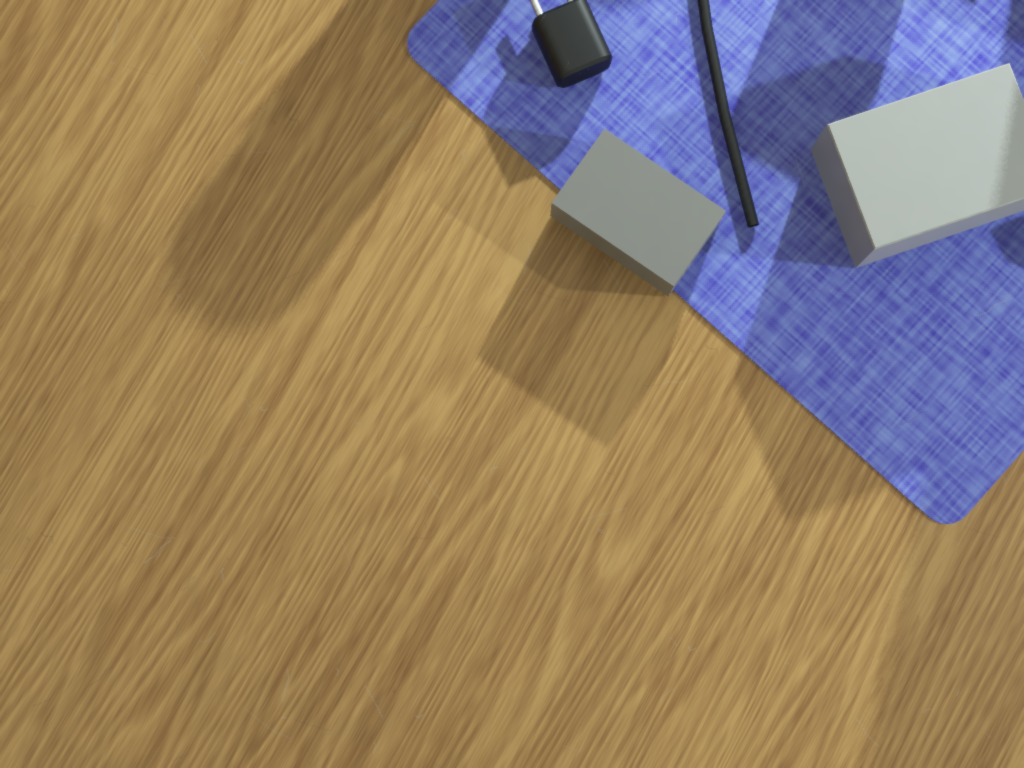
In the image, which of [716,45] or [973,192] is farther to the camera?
[716,45]

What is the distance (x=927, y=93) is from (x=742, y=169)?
0.347 ft

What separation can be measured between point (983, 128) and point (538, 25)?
0.797 ft

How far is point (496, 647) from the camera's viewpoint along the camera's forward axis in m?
0.895

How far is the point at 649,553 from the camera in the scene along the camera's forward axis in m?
0.901

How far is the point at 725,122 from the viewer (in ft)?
3.032

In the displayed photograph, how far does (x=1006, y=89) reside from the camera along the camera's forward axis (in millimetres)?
882

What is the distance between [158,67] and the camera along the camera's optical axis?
36.85 inches

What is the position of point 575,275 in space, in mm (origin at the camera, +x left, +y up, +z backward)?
(-35, 59, -921)

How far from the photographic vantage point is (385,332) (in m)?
0.917

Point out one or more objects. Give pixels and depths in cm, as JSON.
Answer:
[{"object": "block", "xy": [636, 212], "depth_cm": 89.3}]

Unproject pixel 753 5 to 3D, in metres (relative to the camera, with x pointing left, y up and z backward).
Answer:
(-0.135, 0.212, -0.939)

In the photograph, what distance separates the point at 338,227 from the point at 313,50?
102 millimetres

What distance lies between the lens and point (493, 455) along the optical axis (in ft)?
2.979

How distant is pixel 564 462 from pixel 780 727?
0.181 m

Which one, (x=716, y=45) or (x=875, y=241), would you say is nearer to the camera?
(x=875, y=241)

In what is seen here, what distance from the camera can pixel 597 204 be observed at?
89.4 cm
